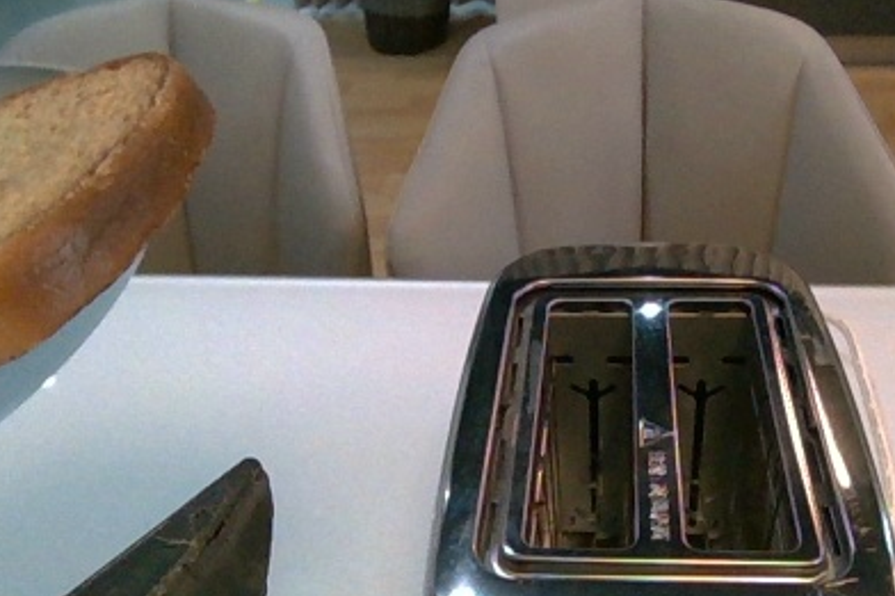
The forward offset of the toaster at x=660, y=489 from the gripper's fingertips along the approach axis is 161 mm.
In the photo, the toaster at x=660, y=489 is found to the right of the gripper.
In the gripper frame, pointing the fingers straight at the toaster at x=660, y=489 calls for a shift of 23 mm right and 145 mm down.
